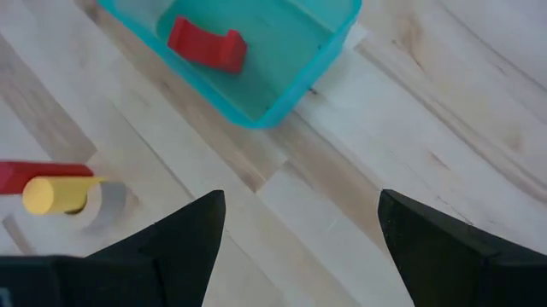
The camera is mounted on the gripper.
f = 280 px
Q: If someone at the camera is told to take the leftmost of the two, which do they pick, the red block at column 209, row 49 or the yellow cylinder at column 54, row 194?
[A] the red block
[B] the yellow cylinder
A: B
Q: If the red block at column 209, row 49 were pushed directly away from the yellow cylinder at column 54, row 194, would it move to the right or left in the image?
[A] left
[B] right
A: B
